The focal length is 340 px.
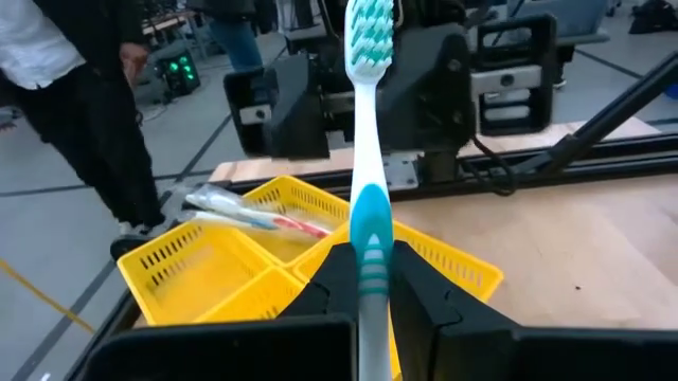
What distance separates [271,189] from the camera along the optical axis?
1.509 feet

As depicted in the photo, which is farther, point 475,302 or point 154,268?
point 154,268

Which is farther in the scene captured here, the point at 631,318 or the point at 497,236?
the point at 497,236

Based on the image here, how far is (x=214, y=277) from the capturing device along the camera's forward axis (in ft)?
1.306

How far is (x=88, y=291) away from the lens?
5.379 ft

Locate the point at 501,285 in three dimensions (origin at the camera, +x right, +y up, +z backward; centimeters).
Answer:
(15.6, -8.9, -33.4)

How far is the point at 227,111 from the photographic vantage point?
3481mm

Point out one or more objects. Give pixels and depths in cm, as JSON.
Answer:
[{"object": "white-and-blue plastic toothbrush", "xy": [366, 159], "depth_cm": 10.1}]

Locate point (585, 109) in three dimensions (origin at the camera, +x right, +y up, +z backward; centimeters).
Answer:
(162.6, 56.5, -226.8)

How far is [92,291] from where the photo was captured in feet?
5.363

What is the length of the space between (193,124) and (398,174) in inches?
129.37

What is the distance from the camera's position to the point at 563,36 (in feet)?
2.573

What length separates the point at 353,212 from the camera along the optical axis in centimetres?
9.9

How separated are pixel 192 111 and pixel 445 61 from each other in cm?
398.3

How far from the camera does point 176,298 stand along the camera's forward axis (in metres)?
0.379

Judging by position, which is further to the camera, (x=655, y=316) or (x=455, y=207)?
(x=455, y=207)

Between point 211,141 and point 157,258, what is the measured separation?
2.743 m

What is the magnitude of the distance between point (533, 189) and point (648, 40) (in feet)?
13.223
